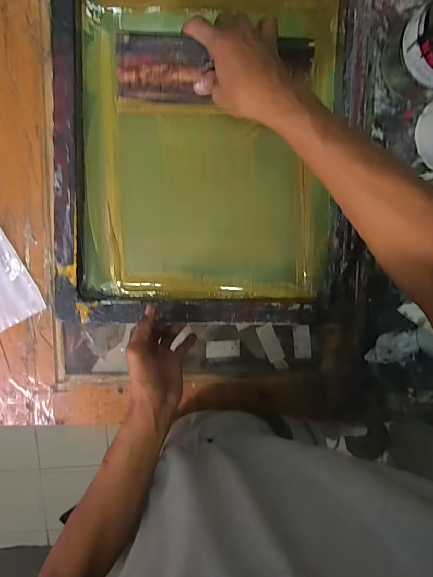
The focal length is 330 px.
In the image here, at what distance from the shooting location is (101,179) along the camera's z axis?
1.456ft

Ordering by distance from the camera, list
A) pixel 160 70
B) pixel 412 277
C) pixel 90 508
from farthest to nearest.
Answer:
pixel 160 70
pixel 90 508
pixel 412 277

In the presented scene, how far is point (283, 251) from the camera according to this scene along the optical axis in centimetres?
48.3

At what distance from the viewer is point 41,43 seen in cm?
42.9

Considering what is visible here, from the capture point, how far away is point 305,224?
1.579 feet

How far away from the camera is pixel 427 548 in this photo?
191 millimetres

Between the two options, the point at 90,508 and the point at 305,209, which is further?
the point at 305,209

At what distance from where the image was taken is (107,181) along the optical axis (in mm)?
445

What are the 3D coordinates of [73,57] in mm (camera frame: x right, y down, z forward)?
(-184, -298, 398)

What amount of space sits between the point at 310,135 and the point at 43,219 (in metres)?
0.383

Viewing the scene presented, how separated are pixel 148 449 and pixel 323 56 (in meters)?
0.563

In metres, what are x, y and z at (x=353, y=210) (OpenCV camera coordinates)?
(0.131, -0.076, 0.327)

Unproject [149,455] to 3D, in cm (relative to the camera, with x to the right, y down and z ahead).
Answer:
(-7.8, 19.1, 37.7)

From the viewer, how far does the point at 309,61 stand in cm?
38.9

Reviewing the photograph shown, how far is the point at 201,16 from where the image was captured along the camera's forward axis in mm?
332

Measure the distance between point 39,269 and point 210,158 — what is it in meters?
0.304

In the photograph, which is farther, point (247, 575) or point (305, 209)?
point (305, 209)

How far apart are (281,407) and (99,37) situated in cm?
61.5

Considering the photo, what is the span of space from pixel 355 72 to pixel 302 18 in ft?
0.364

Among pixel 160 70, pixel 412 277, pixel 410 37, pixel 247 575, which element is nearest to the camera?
pixel 247 575

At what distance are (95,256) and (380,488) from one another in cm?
40.0

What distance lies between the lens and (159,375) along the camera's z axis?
15.70 inches
